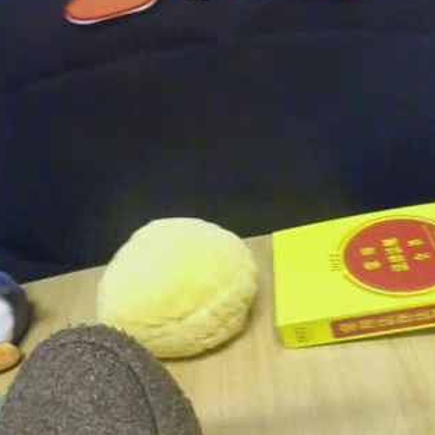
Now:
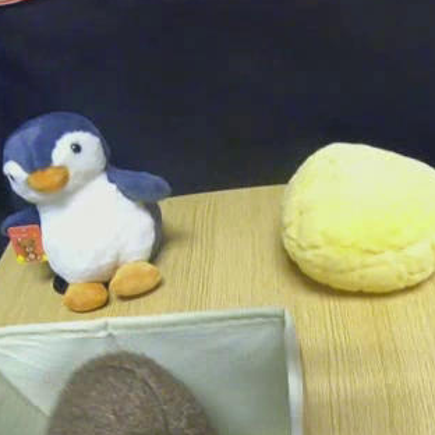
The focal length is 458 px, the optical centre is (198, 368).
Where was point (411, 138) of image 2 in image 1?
[258, 197]
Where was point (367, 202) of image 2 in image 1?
[146, 281]
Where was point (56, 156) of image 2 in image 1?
out of view
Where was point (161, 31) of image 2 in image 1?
[23, 127]
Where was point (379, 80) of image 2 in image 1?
[216, 146]
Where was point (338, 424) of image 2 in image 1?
out of view
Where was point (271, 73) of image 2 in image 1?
[119, 155]
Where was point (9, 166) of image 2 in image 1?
out of view
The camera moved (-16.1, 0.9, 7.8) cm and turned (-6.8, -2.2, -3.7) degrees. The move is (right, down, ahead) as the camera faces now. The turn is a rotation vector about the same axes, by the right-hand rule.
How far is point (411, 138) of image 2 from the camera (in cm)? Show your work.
Match in image 1: (258, 197)
Lens distortion: too large to triangulate
Depth ≈ 50.6 cm
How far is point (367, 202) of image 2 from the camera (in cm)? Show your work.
Match in image 1: (146, 281)
Lens distortion: too large to triangulate
Depth ≈ 32.9 cm
